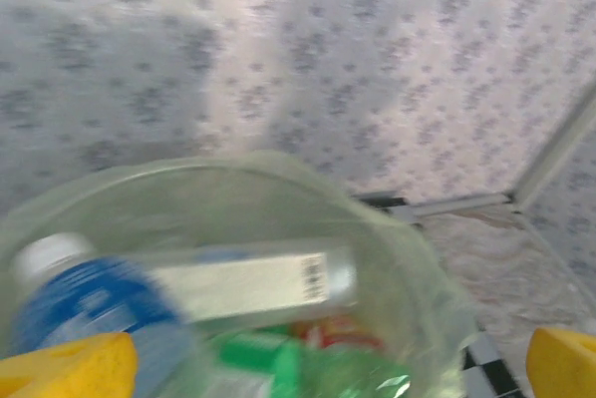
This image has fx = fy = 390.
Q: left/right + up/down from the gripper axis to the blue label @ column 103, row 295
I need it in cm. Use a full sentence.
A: Aligning the claw with the blue label @ column 103, row 295 in gripper coordinates takes 10.2 cm left and 4.1 cm down.
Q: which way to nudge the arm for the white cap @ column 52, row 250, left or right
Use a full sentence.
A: To bring the tool in line with the white cap @ column 52, row 250, nudge it left.
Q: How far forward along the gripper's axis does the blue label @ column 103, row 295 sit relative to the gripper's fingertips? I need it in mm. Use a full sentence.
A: The fingertips would draw level with the blue label @ column 103, row 295 after a forward move of 71 mm.
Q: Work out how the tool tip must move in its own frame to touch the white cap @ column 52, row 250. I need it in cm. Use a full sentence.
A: In the end effector's own frame, reaching the white cap @ column 52, row 250 takes a move of 14.4 cm left, 3.6 cm down and 10.1 cm forward.
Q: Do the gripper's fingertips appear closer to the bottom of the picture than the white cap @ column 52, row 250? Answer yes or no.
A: Yes.
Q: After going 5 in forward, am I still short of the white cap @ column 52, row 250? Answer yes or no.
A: no
